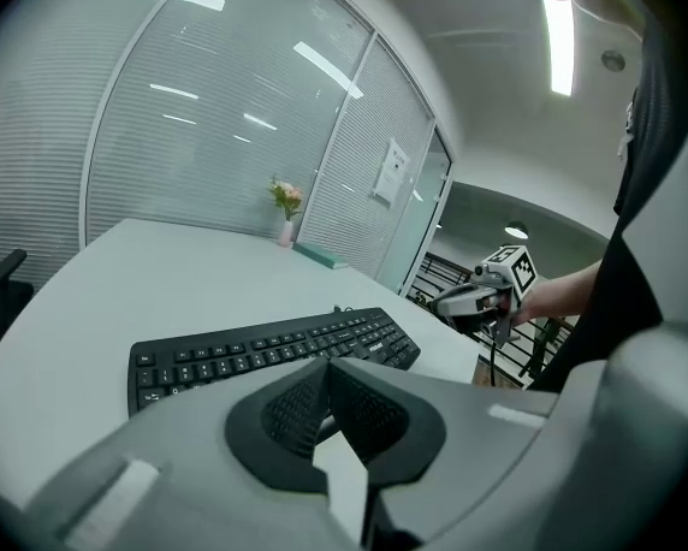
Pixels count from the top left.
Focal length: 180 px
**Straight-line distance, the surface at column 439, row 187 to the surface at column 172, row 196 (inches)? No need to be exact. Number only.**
115

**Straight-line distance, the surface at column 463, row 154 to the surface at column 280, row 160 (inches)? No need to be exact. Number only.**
122

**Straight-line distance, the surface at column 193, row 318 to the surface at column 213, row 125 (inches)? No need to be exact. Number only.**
34

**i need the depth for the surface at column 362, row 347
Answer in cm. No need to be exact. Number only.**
30

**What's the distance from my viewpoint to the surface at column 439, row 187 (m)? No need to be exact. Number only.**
2.32

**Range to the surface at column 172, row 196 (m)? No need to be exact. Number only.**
0.57

